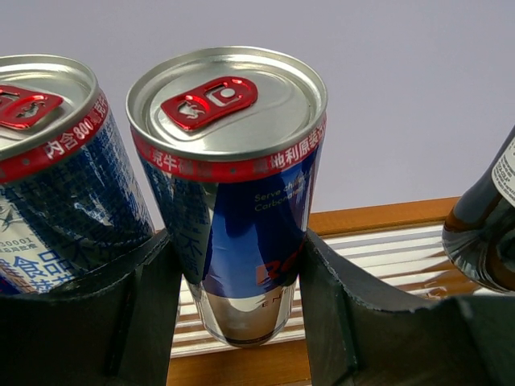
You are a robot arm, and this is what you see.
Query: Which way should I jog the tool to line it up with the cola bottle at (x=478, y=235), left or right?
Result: right
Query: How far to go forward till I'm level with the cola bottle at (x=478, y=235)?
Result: ~0.6 inches
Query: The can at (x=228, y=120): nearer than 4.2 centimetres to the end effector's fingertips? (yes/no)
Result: no
